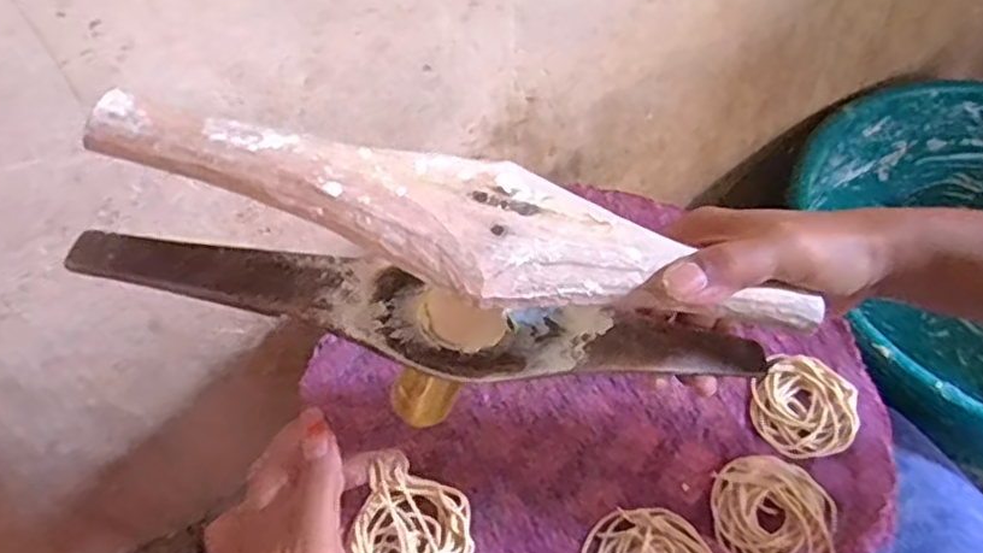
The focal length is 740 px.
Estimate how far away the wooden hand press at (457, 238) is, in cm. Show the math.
Opposite edges: (81, 233), (764, 359)
Actual size ≈ 29.8 cm
Size in pixels = √((764 − 81)² + (359 − 233)²) = 695 px
Depth = focal length × actual size ÷ size in pixels = 740 × 29.8 ÷ 695 = 31.7 cm
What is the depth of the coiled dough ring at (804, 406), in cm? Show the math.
Opposite edges: (748, 406), (857, 406)
Actual size ≈ 6.9 cm
Size in pixels = 857 − 748 = 109 px
Depth = focal length × actual size ÷ size in pixels = 740 × 6.9 ÷ 109 = 46.8 cm
